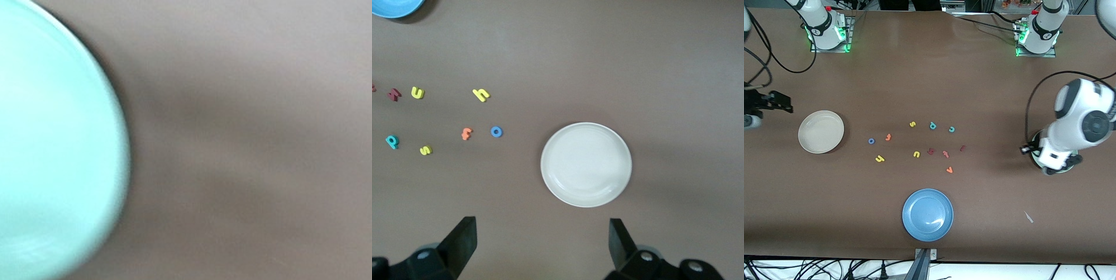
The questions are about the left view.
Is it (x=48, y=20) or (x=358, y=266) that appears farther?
(x=358, y=266)

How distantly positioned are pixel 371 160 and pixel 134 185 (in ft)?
0.51

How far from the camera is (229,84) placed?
30.7 centimetres

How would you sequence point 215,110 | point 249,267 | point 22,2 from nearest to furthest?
1. point 22,2
2. point 215,110
3. point 249,267

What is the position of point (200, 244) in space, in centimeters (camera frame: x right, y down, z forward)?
(1.1, 7.1, 33.7)

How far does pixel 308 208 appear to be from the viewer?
1.058 ft

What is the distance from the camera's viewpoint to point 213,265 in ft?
1.12

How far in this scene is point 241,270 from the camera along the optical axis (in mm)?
339

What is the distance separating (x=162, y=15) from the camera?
0.30 metres

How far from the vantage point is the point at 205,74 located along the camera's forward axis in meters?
0.31

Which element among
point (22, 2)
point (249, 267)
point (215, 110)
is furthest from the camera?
point (249, 267)

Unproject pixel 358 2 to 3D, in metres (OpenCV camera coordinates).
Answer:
(0.104, -0.082, 0.286)

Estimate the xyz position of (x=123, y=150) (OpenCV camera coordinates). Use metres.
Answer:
(-0.037, 0.006, 0.301)

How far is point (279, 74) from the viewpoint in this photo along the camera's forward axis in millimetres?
302

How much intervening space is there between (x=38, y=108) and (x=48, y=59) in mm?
32

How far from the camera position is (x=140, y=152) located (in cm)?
32.5

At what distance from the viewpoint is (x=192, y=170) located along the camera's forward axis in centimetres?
32.4

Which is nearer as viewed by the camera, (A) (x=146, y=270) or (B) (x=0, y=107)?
(B) (x=0, y=107)

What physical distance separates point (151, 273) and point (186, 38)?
16.3cm

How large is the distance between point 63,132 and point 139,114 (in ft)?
0.16

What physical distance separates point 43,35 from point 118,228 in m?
0.13

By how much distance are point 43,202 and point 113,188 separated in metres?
0.06

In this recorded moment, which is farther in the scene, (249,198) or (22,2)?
(249,198)
